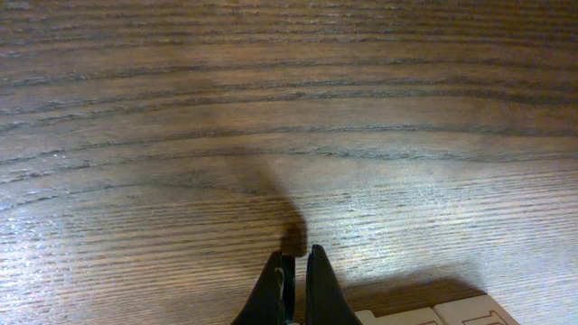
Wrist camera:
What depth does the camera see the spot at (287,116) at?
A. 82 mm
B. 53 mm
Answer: A
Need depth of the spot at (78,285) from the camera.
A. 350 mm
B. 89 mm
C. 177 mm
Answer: B
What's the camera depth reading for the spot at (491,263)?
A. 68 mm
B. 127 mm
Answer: B
